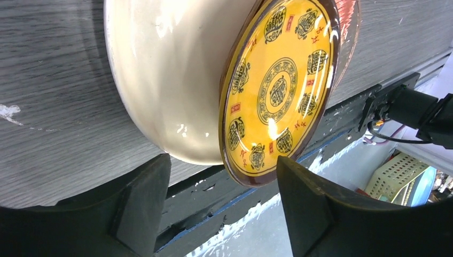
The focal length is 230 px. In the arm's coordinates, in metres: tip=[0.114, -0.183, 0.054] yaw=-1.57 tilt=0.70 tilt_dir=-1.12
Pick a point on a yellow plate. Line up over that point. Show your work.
Yellow plate: pixel (275, 89)
Going straight down, the gripper lands at: (193, 132)
Error right in the image: about 0.070 m
Error up in the image: about 0.021 m
Image right, in the arm's axes = (cos(yaw), sin(yaw)) = (cos(-1.57), sin(-1.57)) = (0.001, -1.000)
Image up, in the arm's axes = (-sin(yaw), cos(yaw)) = (1.000, 0.001)
Move = error right * image right + error up * image up = 0.070 * (0.001, -1.000) + 0.021 * (1.000, 0.001) = (0.021, -0.070) m
Goal = tip + move = (0.114, -0.183) + (0.021, -0.070) = (0.135, -0.253) m
Distance to move = sqrt(0.021^2 + (-0.070)^2) = 0.073 m
Already lined up (within 0.02 m)? 0.073 >= 0.02, so no
